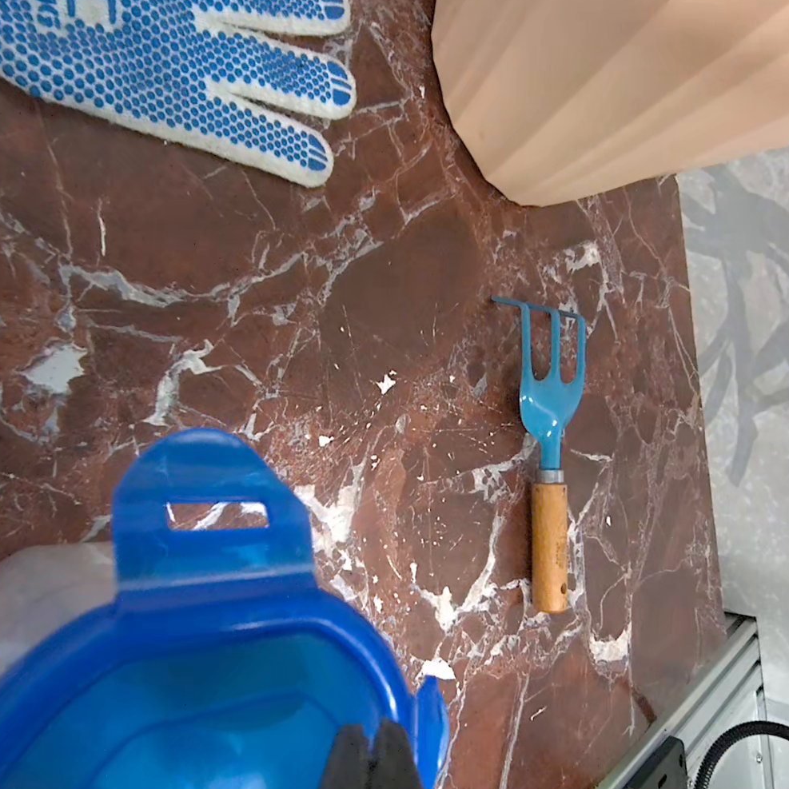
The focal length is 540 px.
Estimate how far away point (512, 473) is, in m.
0.36
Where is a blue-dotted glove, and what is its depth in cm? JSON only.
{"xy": [141, 46], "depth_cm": 21.7}
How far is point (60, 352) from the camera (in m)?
0.20
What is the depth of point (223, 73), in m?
0.23
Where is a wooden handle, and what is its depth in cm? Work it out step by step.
Location: (551, 503)
Endpoints: (549, 612), (550, 483)
Span in the image = √((550 - 549)² + (612 - 483)²) = 129 px
Actual span ≈ 8.0 cm
Distance from the camera = focal length × actual span / span in the image = 540 × 8.0 / 129 = 33.5 cm
